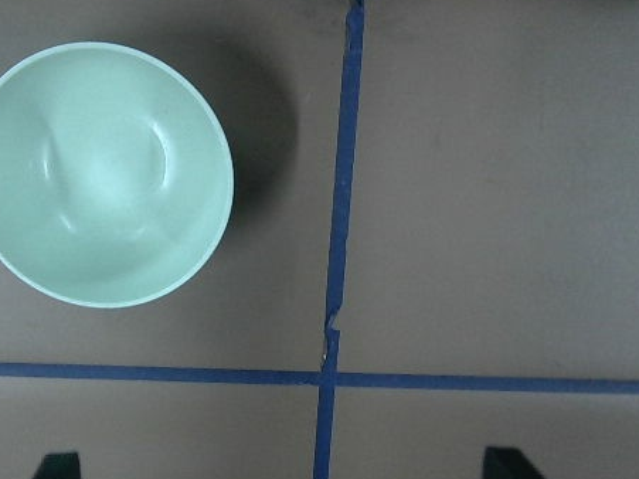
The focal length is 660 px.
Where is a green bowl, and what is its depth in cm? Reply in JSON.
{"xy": [98, 172], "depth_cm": 37.9}
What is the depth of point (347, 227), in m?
0.387
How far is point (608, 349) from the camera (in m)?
0.405
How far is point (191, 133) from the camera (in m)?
0.355
